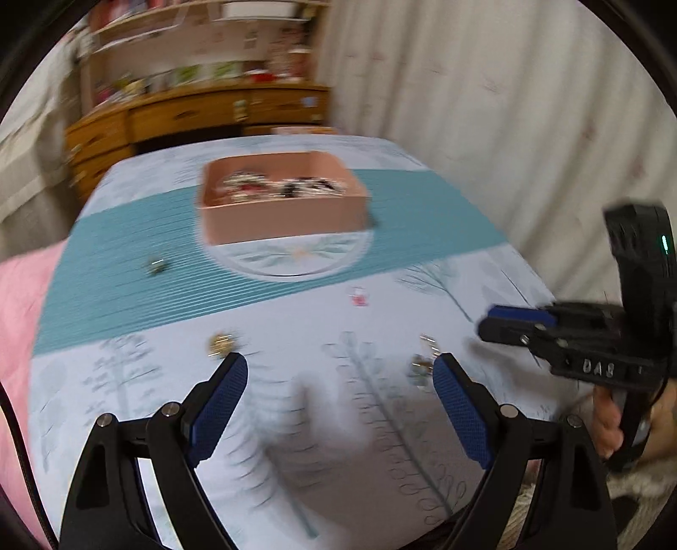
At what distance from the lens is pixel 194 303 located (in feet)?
0.651

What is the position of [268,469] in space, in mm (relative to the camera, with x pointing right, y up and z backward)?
(-43, -115, -131)

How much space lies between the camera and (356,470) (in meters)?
0.139

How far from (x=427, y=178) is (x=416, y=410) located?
0.434 metres

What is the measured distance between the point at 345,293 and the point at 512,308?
0.481 feet

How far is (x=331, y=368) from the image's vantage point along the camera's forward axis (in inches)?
7.34

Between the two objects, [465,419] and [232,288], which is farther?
[232,288]

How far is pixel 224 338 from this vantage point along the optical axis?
18.1cm

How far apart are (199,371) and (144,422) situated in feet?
0.362

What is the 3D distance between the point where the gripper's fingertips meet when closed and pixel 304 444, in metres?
0.073

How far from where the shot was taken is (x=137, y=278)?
0.662 feet

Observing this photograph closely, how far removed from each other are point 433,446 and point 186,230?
1.036ft

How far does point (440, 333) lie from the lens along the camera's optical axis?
0.733 feet

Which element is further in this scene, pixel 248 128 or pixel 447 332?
pixel 248 128

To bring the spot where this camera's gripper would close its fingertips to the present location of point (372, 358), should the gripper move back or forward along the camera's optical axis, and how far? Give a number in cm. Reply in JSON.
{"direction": "forward", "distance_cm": 6.7}

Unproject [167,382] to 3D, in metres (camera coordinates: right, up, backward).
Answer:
(-0.124, -0.070, -0.151)

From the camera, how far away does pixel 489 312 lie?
0.605 ft

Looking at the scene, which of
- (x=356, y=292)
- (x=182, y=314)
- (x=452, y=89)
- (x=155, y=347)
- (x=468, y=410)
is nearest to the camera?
(x=468, y=410)

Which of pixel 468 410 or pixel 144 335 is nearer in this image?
pixel 468 410

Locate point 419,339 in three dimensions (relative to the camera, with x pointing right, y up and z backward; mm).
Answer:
(72, -45, -216)

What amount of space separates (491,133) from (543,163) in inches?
5.08

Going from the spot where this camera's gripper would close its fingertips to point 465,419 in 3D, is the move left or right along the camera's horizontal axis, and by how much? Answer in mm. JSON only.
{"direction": "right", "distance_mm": 45}

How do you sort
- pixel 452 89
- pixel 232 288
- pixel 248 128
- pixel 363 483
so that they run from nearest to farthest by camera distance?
pixel 363 483, pixel 232 288, pixel 452 89, pixel 248 128

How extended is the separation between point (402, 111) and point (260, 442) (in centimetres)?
78.6

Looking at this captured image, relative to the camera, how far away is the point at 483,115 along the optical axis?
0.380 meters

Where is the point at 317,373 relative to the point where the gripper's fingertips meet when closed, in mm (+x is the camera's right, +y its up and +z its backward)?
(-14, -28, -51)

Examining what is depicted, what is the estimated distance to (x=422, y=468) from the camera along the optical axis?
5.65 inches
